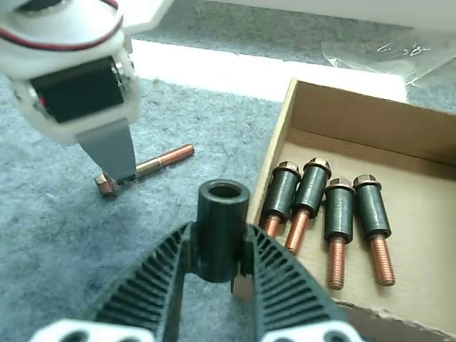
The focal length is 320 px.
Input: How far off is the black sleeve from whoever took this picture? Measure in inches. A rough figure will do.
Output: 4 inches
Input: Quick one: is the black sleeve under 1.2 inches wide? Reply YES or NO.
Output: YES
Input: What distance separates the cardboard box from the camera? Measure in inches. A rough figure will do.
Output: 10 inches
Input: Estimate the real-world distance between the black sleeve seen at x=223, y=206 and the cardboard box seen at x=356, y=113. Measure in inches. A rough figure will do.
Output: 7 inches
